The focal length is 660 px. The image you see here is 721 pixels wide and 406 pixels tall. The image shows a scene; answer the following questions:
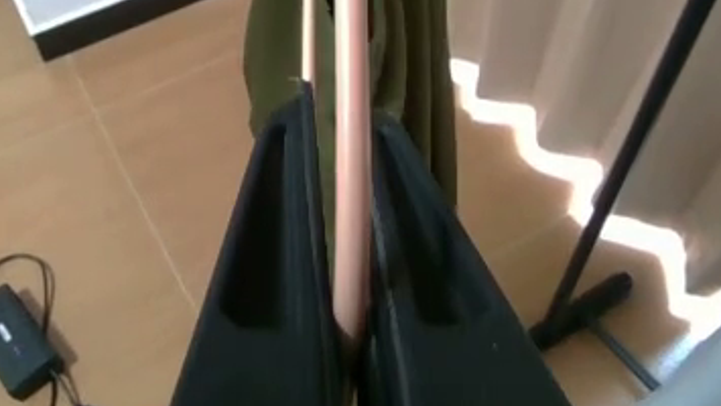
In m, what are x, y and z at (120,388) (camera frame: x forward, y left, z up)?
(1.108, 0.408, -0.317)

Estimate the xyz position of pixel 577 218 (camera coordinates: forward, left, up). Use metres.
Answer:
(1.274, -0.398, -0.025)

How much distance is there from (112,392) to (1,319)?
0.241m

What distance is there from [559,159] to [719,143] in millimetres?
336

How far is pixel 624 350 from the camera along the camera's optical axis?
43.94 inches

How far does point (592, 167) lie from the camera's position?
129.2 cm

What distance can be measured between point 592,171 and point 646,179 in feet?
0.413

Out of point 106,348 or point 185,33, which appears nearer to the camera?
point 106,348

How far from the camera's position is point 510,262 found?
123.2cm

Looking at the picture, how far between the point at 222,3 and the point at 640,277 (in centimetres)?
117.4

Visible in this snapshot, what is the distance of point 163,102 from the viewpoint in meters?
1.493

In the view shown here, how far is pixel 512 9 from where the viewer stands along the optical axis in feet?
3.945

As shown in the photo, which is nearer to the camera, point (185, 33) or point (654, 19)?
point (654, 19)

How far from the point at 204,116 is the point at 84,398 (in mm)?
654

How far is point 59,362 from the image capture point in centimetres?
110.1

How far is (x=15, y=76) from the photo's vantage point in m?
1.556

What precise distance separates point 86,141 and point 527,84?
957 millimetres

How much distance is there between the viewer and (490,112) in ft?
4.660

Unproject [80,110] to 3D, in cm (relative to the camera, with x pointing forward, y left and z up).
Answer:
(148.1, 66.0, 21.7)

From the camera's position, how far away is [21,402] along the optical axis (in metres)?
1.093
